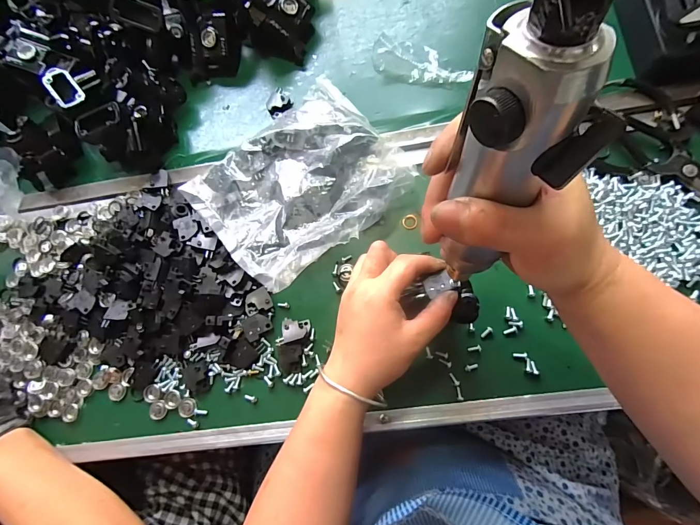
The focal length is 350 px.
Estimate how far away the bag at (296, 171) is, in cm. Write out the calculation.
Endpoints: (226, 248), (375, 129)
True size ≈ 19.5 cm
Size in the image = √((375 − 226)² + (248 − 129)²) = 191 px
Distance from the camera = focal length × true size / size in the image = 350 × 19.5 / 191 = 35.7 cm
